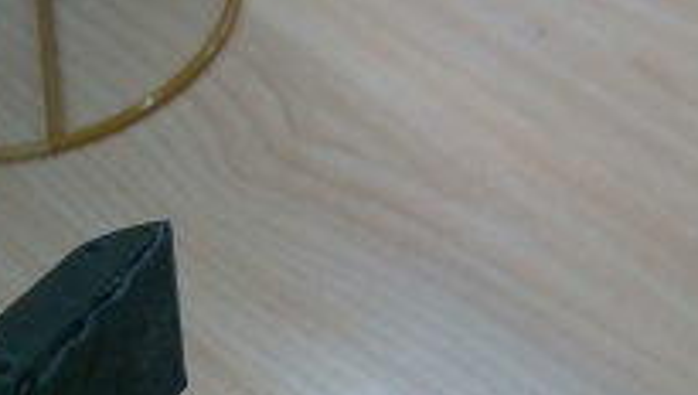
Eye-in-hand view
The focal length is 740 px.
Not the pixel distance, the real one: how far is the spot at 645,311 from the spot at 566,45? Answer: About 10.9 centimetres
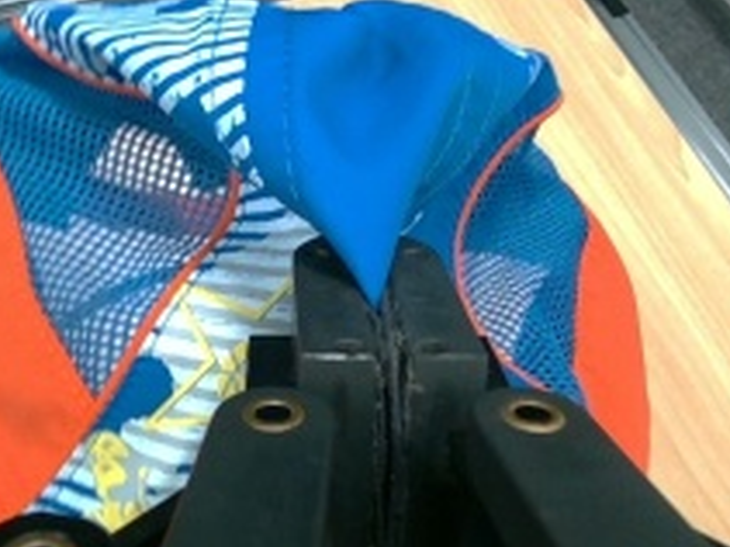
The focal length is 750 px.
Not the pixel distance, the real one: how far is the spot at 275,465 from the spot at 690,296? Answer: About 43.9 centimetres
